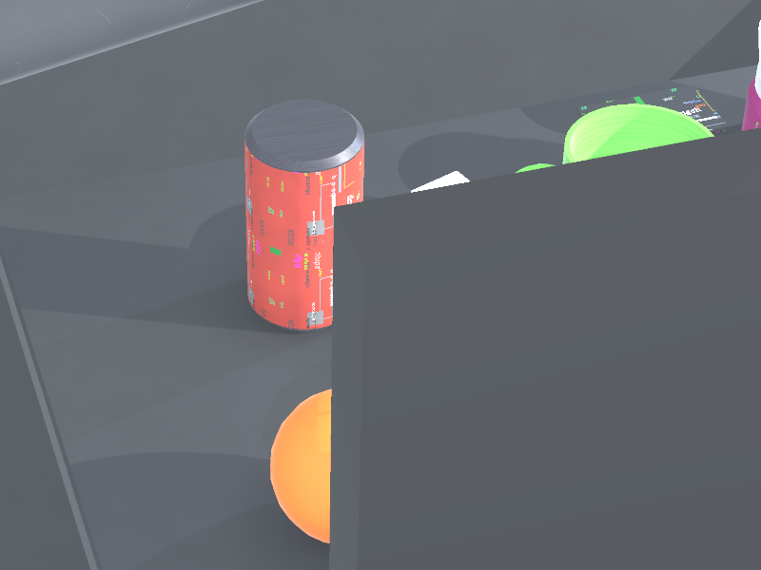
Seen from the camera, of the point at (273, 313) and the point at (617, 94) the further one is the point at (617, 94).
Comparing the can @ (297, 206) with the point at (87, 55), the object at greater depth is the can @ (297, 206).
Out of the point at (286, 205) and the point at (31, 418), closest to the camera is the point at (286, 205).
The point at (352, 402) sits 44 centimeters from the camera.
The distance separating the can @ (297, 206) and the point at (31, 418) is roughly 75 centimeters.
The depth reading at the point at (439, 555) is 47 centimeters.
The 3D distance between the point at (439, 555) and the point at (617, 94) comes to 96 centimeters.
